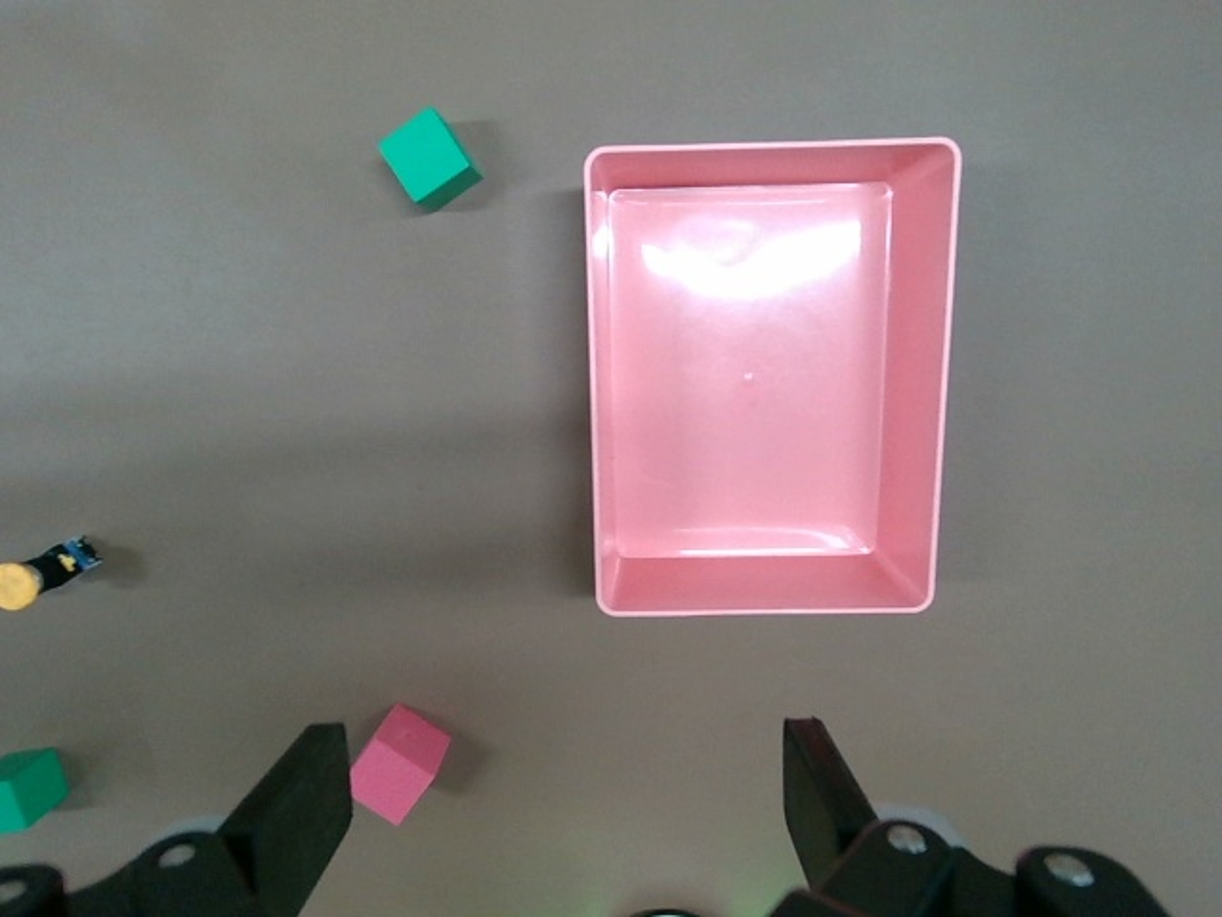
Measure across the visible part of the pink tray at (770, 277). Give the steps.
True span ≈ 32.3 cm
Edges: (772, 143), (781, 611)
Span in the image = √((781 − 772)² + (611 − 143)²) = 468 px
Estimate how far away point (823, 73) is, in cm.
54.5
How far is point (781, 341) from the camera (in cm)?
58.7
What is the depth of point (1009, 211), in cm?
55.9
